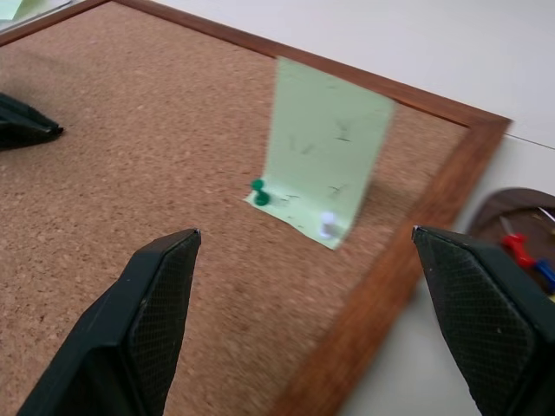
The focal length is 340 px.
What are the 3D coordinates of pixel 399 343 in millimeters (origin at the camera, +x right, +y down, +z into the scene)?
(48, 52, 129)

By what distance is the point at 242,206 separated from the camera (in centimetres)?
17.1

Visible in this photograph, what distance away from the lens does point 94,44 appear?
0.29 metres

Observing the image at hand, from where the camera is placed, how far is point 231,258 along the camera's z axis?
153 mm

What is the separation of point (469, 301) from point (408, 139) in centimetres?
14.0

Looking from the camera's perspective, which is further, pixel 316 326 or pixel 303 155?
pixel 303 155

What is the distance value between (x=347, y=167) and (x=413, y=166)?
55mm

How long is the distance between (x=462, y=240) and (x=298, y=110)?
0.297ft

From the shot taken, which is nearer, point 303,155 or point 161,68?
point 303,155

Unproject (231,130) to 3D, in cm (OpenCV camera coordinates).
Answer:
(-2.5, -4.8, 20.9)

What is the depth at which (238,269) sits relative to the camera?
0.15 meters

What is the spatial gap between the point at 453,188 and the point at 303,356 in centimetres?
11.1

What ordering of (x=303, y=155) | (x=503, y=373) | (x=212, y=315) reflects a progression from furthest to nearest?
(x=303, y=155) > (x=212, y=315) > (x=503, y=373)

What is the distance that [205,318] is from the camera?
136 millimetres

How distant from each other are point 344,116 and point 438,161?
0.255 feet

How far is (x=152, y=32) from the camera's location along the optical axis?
0.30 meters

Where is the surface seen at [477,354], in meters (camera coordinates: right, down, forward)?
(0.044, 0.031, 0.072)

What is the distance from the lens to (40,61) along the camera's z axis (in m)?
0.28

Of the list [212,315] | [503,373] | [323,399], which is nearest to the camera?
[503,373]

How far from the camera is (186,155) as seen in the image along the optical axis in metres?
0.20

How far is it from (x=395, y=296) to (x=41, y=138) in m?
0.22

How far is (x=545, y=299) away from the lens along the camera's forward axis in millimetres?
62
